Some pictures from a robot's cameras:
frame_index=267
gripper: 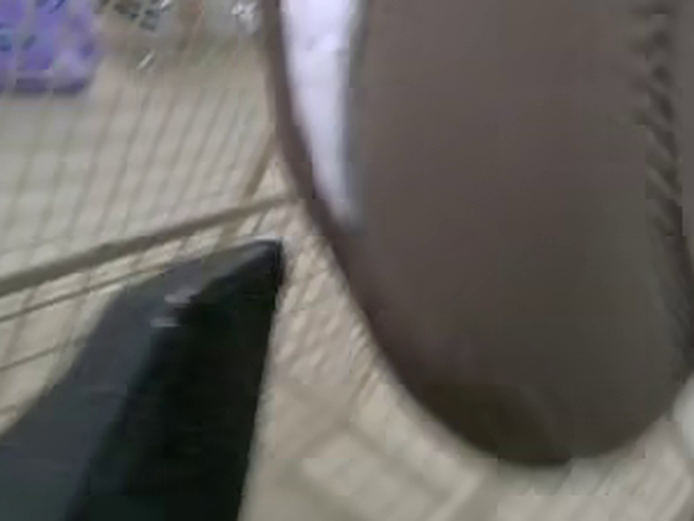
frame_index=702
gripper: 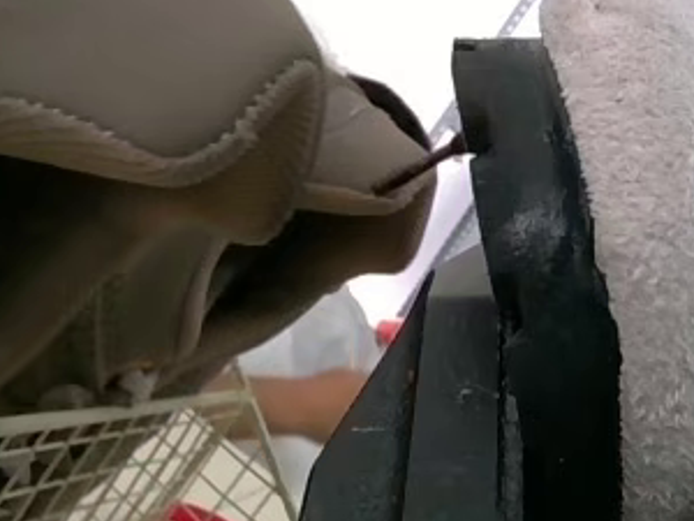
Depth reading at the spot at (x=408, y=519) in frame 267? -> About 40.6 centimetres.
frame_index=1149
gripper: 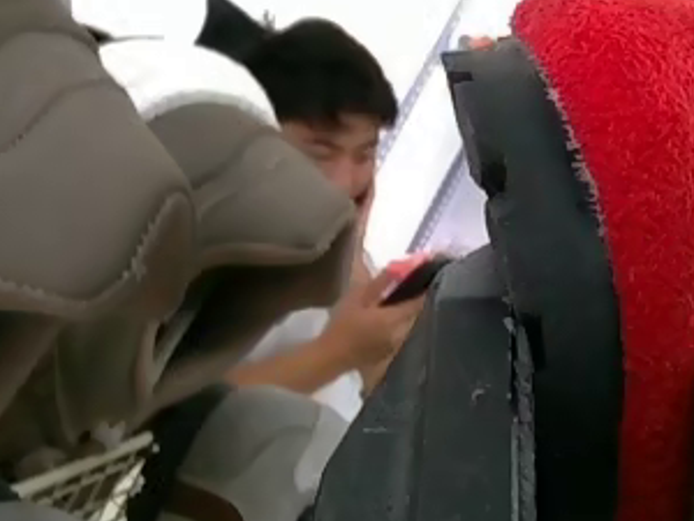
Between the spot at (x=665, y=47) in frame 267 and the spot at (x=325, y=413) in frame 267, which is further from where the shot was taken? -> The spot at (x=325, y=413) in frame 267.
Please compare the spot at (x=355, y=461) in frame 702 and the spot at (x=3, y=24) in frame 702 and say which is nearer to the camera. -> The spot at (x=355, y=461) in frame 702.
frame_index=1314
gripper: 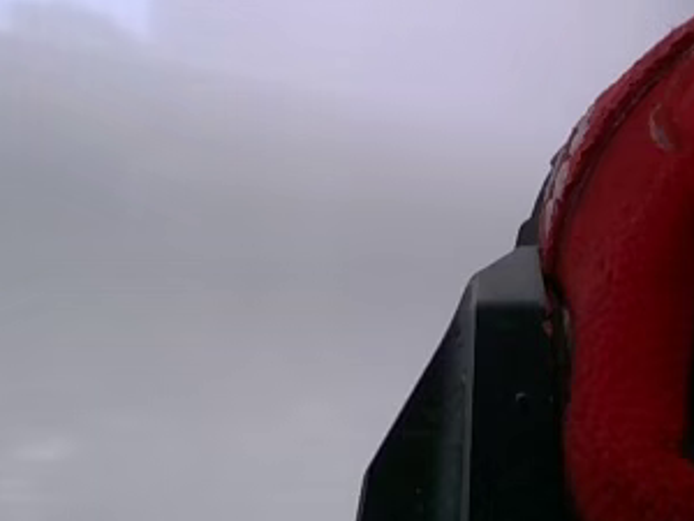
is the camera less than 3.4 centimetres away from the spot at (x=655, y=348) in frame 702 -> No.
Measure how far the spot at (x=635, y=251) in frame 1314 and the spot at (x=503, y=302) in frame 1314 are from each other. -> About 1.5 centimetres.
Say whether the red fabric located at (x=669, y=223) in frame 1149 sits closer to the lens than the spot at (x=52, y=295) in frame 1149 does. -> Yes.
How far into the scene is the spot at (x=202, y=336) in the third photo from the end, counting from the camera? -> About 25.2 centimetres.
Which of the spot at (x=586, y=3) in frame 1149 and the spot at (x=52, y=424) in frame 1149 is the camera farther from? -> The spot at (x=52, y=424) in frame 1149.
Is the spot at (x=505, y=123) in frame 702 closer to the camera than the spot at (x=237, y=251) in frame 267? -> Yes.
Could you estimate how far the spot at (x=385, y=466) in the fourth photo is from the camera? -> About 6.5 centimetres.
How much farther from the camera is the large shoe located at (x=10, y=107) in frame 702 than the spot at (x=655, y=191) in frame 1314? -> 3.8 centimetres.
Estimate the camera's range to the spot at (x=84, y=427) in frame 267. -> About 6.8 centimetres.
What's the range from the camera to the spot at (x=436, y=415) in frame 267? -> About 8.4 centimetres.
